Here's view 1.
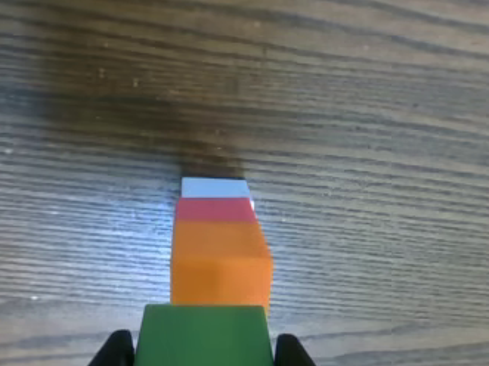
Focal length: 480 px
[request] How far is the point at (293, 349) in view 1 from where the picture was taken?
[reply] 88 mm.
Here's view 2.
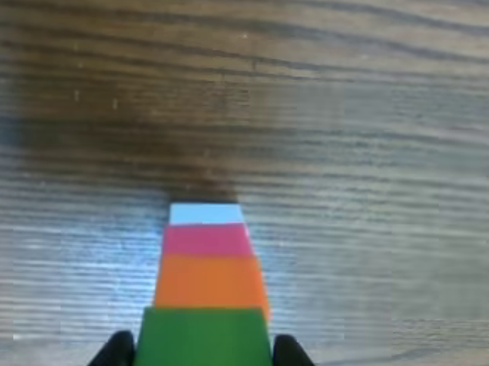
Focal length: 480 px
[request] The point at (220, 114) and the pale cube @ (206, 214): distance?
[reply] 36 mm.
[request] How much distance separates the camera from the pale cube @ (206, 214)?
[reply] 168 mm.
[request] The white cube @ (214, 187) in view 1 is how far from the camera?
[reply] 182 mm.
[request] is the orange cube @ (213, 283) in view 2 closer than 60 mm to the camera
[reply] No.
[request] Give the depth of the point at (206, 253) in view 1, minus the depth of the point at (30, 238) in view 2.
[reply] -45 mm.
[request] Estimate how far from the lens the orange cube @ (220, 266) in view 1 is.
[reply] 126 mm.
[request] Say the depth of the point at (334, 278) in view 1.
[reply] 213 mm.
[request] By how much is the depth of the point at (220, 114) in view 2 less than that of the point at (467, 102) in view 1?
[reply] 27 mm.
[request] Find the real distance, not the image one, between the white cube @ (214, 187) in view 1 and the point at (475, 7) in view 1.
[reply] 116 mm.
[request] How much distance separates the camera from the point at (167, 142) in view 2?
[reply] 171 mm.
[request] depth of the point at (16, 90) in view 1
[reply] 176 mm.
